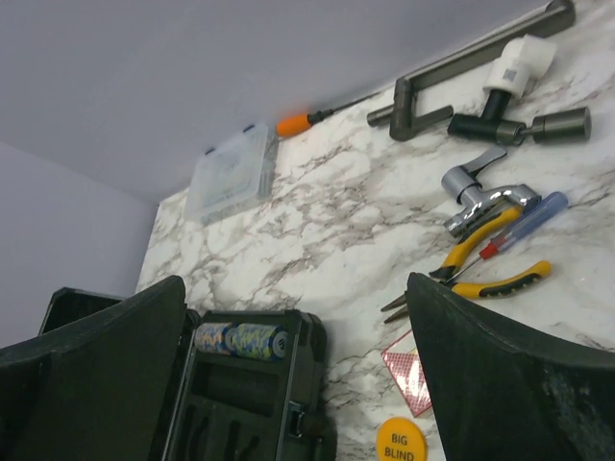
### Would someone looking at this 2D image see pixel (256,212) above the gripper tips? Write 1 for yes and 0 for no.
1

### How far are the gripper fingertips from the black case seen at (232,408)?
approx 0.330 m

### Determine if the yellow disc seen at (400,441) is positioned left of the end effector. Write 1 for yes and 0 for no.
0

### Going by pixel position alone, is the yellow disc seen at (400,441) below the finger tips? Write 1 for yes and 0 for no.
1

